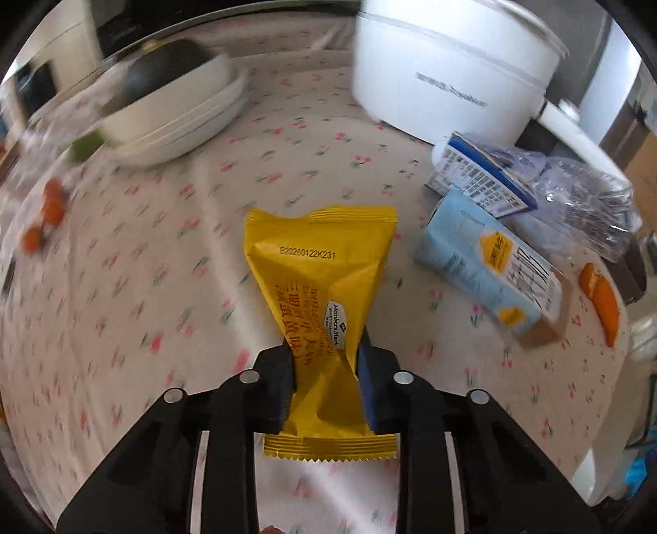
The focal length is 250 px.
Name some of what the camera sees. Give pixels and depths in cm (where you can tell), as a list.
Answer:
- cherry-print tablecloth (143, 307): 14.5 cm
- big white pot (451, 70): 14.4 cm
- yellow snack wrapper (320, 288): 10.9 cm
- blue-and-white box (476, 176)
- light blue carton (489, 267): 13.5 cm

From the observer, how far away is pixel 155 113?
0.503 feet

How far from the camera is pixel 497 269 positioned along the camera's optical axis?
0.439ft

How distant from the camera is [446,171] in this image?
171 mm

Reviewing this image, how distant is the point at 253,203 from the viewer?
182 mm

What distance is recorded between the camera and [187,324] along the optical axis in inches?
5.67

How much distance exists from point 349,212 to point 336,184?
8.0 cm

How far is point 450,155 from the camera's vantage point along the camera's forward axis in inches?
6.24

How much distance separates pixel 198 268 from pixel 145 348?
0.069 metres

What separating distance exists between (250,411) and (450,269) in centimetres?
13.5

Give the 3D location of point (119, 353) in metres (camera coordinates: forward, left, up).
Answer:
(0.127, 0.149, -0.061)

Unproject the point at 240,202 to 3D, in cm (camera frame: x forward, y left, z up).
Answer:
(18.2, 6.7, 5.1)

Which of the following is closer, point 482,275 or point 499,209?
point 482,275

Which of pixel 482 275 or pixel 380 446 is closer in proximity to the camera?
pixel 380 446

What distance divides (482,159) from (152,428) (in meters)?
0.222

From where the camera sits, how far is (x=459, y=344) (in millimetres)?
141

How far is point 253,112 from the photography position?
0.799 ft

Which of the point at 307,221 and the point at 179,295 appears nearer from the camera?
the point at 307,221
